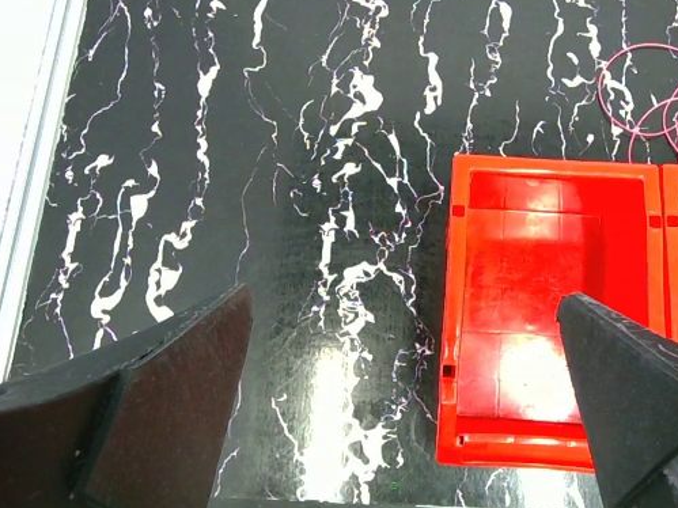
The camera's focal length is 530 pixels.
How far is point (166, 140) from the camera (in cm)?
40.3
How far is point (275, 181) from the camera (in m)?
0.393
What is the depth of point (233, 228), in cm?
38.5
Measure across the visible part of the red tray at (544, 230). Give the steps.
Actual size: about 17.6 cm
Edges: (546, 465), (562, 162)
Apparent size = sqrt((562 - 546)^2 + (465 - 162)^2) = 303 px
